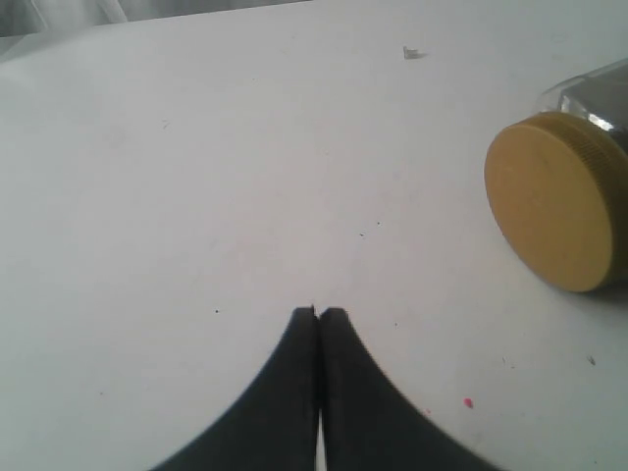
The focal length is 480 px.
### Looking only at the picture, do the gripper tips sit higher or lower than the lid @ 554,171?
Lower

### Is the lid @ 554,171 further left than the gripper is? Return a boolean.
False

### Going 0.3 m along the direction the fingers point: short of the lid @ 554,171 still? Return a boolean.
False

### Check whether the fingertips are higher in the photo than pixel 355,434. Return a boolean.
True

